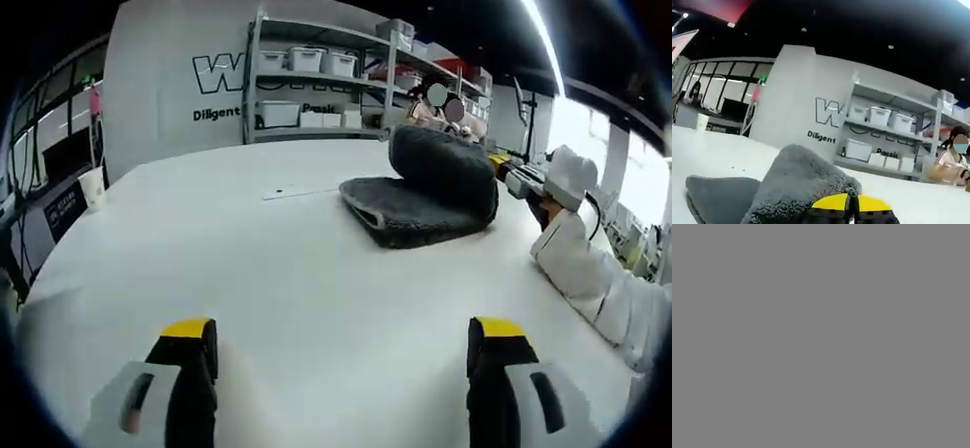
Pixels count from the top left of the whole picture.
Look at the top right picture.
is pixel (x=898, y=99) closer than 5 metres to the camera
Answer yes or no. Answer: Yes
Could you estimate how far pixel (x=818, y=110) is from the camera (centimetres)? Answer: Pixel (x=818, y=110) sits about 270.0 centimetres away.
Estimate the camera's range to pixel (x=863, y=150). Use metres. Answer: 2.066 metres from the camera.
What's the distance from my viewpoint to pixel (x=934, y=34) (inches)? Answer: Around 57.6 inches.
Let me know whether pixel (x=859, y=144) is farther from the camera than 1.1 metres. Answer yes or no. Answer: Yes
